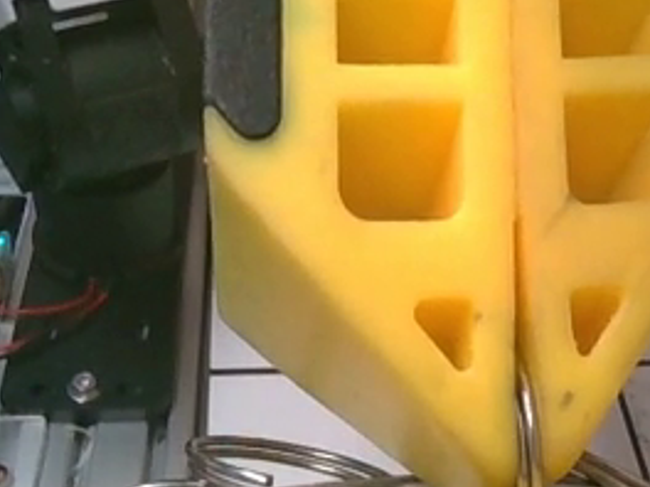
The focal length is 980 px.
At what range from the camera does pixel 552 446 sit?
0.080 meters

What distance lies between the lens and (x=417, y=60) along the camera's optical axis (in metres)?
0.089

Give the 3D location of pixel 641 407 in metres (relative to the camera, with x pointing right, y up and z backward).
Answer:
(0.156, -0.081, -0.464)

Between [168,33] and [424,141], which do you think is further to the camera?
[168,33]

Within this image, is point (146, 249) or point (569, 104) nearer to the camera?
point (569, 104)

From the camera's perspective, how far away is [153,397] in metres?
0.446

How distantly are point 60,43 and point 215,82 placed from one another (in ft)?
1.097

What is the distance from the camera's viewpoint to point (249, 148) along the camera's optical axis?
79mm

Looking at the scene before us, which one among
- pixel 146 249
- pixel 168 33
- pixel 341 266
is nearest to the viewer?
pixel 341 266

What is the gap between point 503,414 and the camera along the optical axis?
7.9cm

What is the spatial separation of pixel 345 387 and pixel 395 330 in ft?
0.043

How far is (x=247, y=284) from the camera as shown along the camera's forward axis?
8.9cm

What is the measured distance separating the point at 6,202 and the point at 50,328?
9.9 centimetres

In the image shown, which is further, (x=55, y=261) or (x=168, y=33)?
(x=55, y=261)

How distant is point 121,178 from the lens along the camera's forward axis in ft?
1.396

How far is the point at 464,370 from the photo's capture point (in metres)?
0.079

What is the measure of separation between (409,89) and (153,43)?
1.120 ft

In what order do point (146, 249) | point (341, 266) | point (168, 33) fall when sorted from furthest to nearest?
point (146, 249) > point (168, 33) > point (341, 266)

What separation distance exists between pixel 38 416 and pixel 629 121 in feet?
1.298

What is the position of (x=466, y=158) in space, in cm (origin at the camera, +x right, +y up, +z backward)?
(1.2, 0.7, -8.0)

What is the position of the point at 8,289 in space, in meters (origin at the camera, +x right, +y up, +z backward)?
(-0.145, -0.021, -0.486)

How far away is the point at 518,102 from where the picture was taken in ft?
0.267

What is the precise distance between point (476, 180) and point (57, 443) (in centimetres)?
38.6
